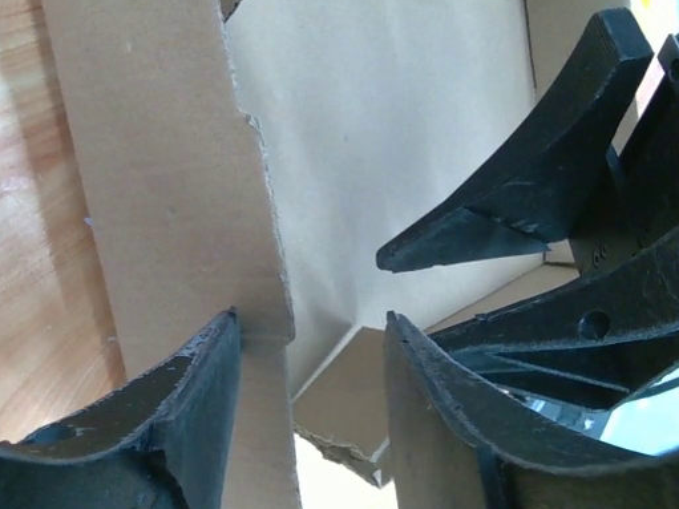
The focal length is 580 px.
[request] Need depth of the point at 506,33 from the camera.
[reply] around 36.5 centimetres
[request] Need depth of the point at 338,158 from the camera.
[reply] around 26.2 centimetres
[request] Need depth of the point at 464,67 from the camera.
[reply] around 33.3 centimetres
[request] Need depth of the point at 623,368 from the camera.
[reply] around 18.3 centimetres
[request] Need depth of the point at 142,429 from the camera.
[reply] around 7.4 centimetres
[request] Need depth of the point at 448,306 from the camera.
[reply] around 32.9 centimetres
